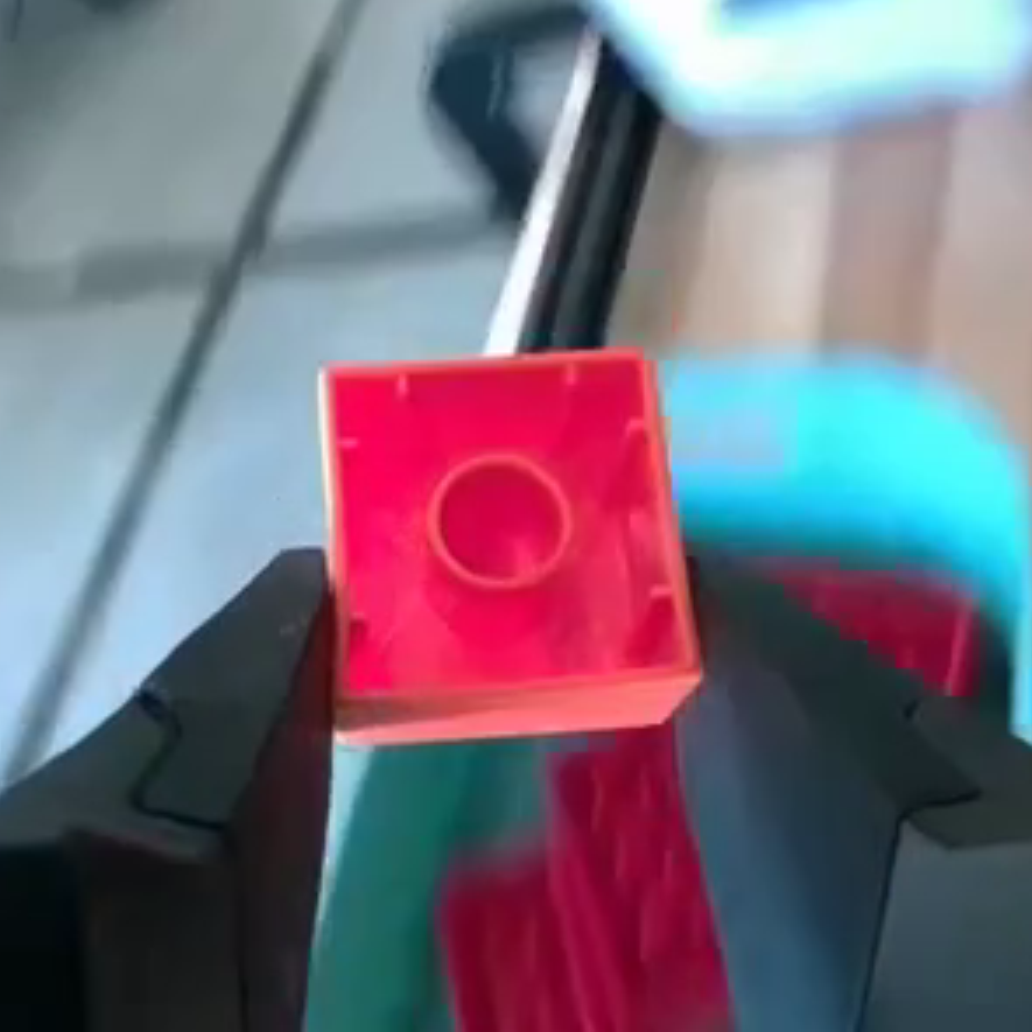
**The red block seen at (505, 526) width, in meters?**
Something like 0.030 m.

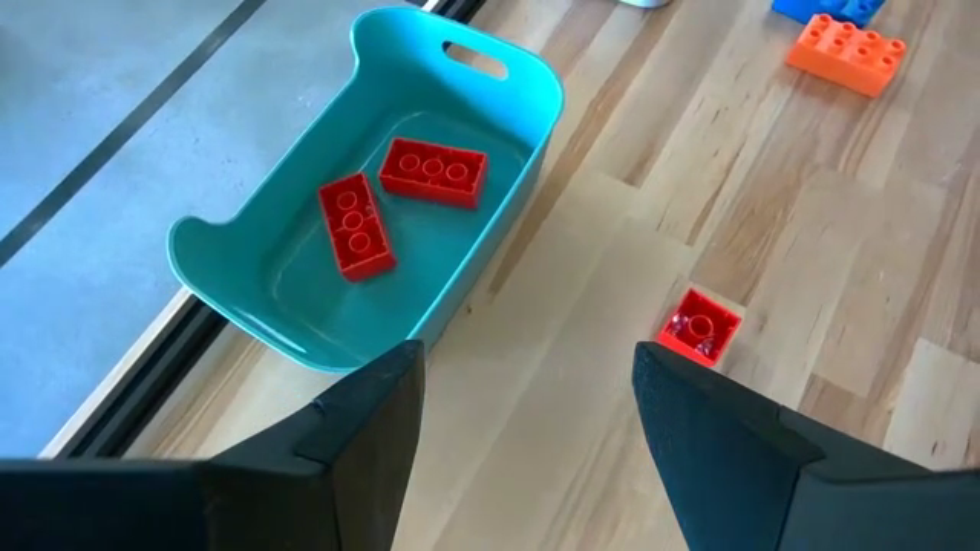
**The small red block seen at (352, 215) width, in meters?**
Something like 0.033 m.

